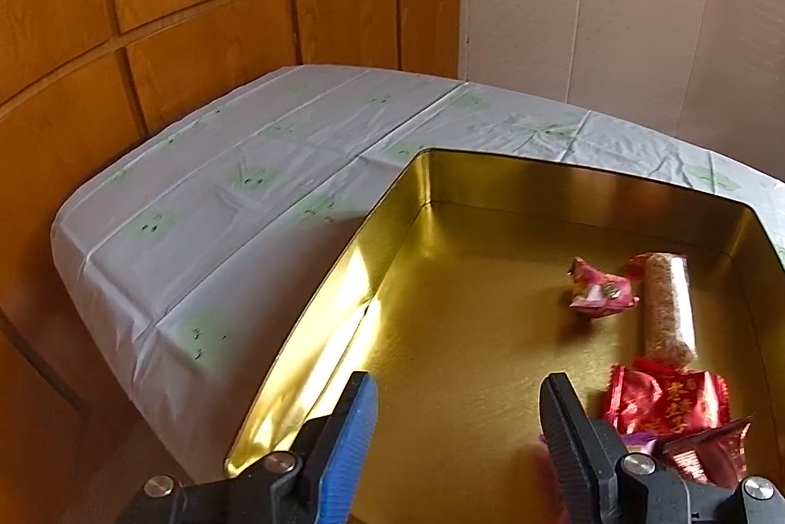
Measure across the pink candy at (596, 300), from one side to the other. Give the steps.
Physical span ≈ 2.9 cm
Edge pixels: (589, 317), (608, 273)
Span in the image = √((608 - 589)² + (317 - 273)²) = 48 px
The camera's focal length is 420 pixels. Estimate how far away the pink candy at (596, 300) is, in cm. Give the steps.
Distance = focal length · physical span / span in the image = 420 · 2.9 / 48 = 25.4 cm
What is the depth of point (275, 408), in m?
0.181
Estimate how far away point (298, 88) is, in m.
0.573
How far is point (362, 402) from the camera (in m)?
0.104
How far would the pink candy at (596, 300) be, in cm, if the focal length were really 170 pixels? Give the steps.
Distance = focal length · physical span / span in the image = 170 · 2.9 / 48 = 10.3 cm
